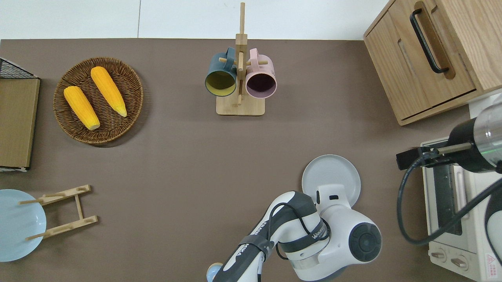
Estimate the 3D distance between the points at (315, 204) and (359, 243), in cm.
22.6
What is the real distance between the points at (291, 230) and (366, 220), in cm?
13.9
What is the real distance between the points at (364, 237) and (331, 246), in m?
0.062
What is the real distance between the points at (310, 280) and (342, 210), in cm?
14.9
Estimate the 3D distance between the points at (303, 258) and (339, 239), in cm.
7.6
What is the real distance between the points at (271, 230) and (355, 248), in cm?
15.0
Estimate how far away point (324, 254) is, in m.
0.501
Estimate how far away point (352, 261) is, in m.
0.484
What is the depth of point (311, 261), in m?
0.505
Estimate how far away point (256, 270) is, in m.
0.435
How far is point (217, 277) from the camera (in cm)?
43.9
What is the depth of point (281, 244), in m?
0.537
